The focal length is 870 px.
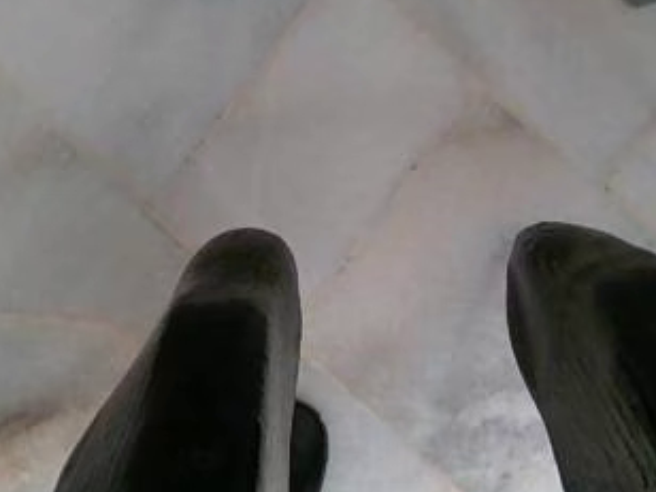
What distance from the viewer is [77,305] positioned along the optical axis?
0.669 meters

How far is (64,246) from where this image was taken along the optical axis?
0.674 meters

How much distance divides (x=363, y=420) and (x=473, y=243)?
162 millimetres

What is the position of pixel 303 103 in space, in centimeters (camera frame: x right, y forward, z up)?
(-2.0, 69.2, 11.5)

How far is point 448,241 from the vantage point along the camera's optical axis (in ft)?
2.239

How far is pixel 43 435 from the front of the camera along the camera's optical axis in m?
0.658

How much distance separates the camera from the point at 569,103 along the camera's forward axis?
698 mm

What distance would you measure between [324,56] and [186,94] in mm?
117

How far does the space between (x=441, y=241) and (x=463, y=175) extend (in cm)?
5.6

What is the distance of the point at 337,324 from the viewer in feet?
2.208

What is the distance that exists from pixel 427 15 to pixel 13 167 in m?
0.357

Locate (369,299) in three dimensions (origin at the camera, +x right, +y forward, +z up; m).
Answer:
(0.032, 0.676, -0.042)

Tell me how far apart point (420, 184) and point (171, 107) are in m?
0.210

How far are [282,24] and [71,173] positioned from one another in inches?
8.23

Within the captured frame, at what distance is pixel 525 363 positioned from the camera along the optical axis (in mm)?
121

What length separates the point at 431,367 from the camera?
0.671 metres

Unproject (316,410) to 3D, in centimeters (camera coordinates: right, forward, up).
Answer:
(-0.9, 66.6, -12.6)

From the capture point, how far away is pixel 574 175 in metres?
0.692
